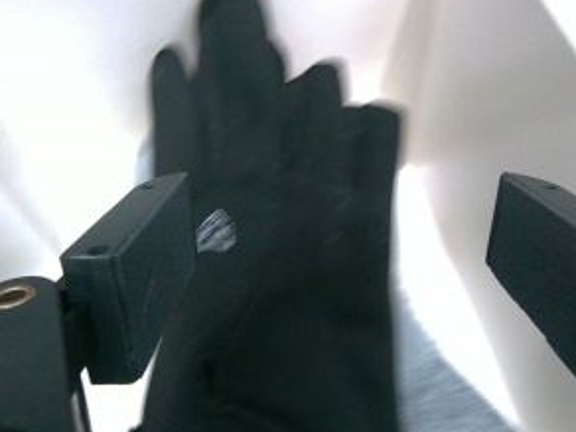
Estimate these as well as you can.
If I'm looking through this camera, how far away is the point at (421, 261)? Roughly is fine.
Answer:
Approximately 247 mm.
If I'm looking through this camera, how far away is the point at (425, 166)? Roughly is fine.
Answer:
Approximately 257 mm.
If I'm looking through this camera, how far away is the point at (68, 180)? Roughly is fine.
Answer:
Approximately 252 mm.
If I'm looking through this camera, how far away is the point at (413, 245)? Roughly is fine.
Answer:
Approximately 250 mm.
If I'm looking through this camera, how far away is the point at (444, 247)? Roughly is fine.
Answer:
Approximately 249 mm.
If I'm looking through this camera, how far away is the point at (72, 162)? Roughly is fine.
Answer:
Approximately 251 mm.
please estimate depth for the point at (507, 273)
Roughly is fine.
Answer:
It's about 98 mm away.
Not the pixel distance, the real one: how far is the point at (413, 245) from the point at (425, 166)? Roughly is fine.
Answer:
Roughly 49 mm in a straight line.
